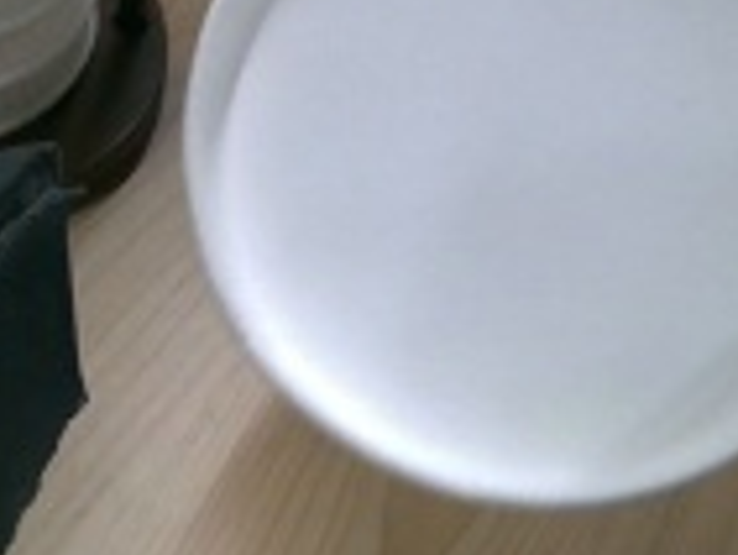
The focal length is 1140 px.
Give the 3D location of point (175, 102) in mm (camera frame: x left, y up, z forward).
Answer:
(47, 43, 273)

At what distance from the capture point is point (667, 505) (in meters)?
0.240

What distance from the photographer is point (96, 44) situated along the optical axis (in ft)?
0.859

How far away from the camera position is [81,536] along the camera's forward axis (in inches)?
8.38

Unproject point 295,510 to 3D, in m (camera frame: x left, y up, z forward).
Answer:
(0.014, -0.044, 0.224)

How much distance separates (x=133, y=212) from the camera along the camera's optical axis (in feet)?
0.831

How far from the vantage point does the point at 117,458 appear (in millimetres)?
222

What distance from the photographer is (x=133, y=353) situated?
0.771ft

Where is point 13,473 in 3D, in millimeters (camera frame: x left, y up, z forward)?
(27, -15, 88)

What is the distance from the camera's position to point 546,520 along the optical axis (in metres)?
0.233

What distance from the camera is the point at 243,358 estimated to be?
9.41 inches

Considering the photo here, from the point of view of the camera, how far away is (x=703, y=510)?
0.241m
